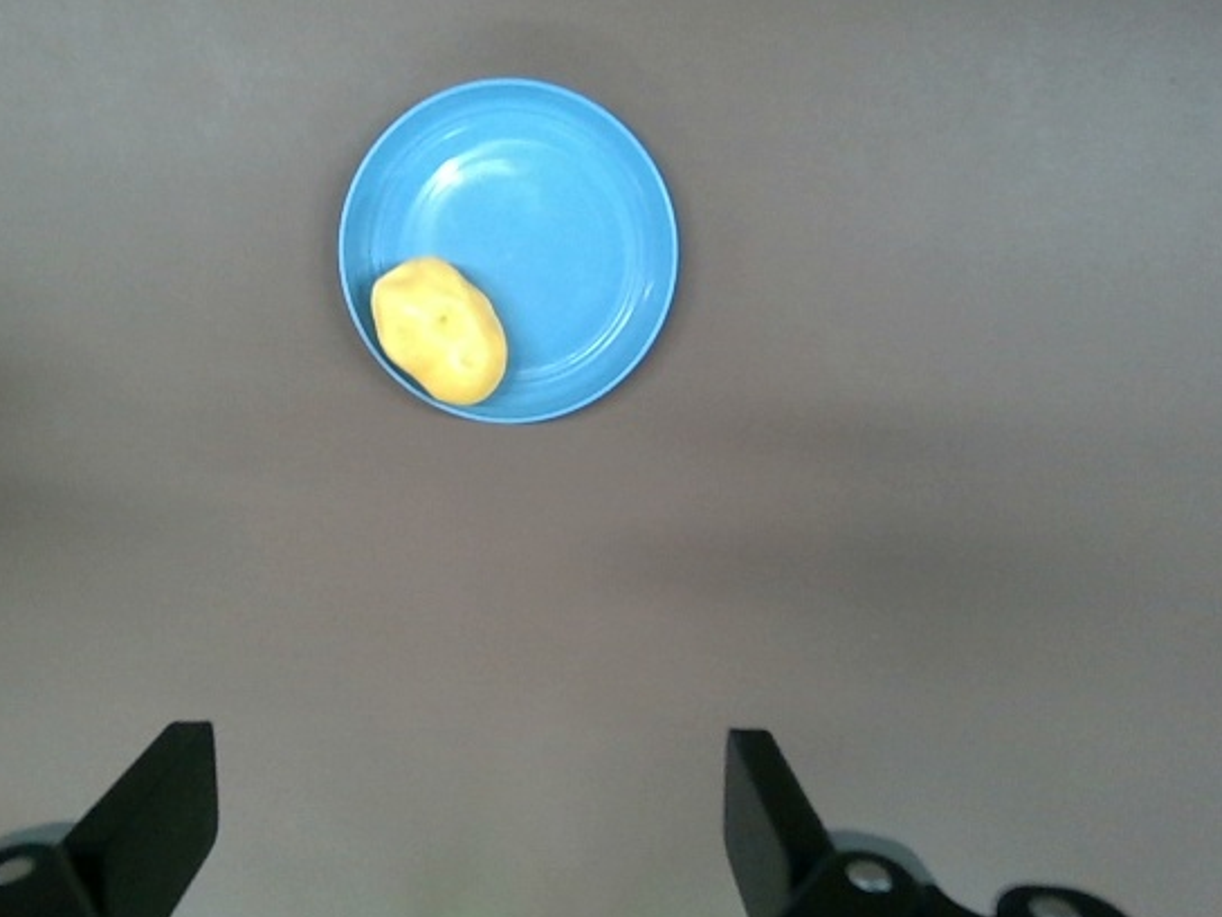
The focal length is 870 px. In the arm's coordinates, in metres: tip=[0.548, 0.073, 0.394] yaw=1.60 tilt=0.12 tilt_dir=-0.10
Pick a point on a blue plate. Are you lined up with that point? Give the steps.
Blue plate: pixel (576, 228)
Where the gripper would land: (520, 382)
Gap right in the picture ~ 0.035 m
Gap up in the picture ~ 0.093 m
Picture right, in the arm's axes = (cos(yaw), sin(yaw)) = (cos(1.60), sin(1.60)) = (-0.029, 1.000)
Picture up, in the arm's axes = (-sin(yaw), cos(yaw)) = (-1.000, -0.029)
Move = gap right * picture right + gap up * picture up = 0.035 * (-0.029, 1.000) + 0.093 * (-1.000, -0.029) = (-0.094, 0.032) m
New position = tip + move = (0.548, 0.073) + (-0.094, 0.032) = (0.454, 0.105) m
Length of the move = sqrt((-0.094)**2 + 0.032**2) = 0.099 m
Lined up (within 0.02 m)? 0.099 >= 0.02, so no
